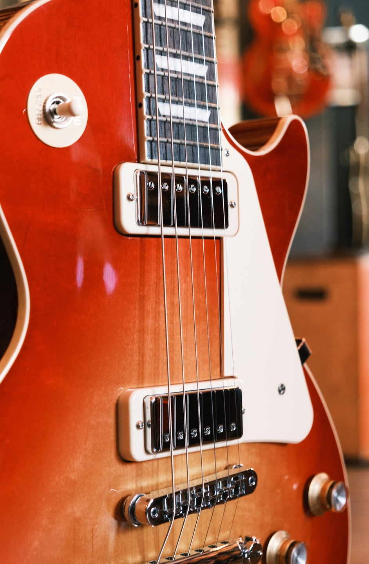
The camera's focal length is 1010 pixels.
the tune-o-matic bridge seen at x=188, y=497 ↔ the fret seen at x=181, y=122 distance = 9.3 in
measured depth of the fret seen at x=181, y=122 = 25.2 in
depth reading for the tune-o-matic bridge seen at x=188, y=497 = 24.3 in
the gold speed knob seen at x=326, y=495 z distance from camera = 28.1 in
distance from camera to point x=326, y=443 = 29.1 in
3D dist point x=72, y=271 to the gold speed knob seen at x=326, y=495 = 10.4 in
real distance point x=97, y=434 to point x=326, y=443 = 8.7 in
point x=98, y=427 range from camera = 23.1 in
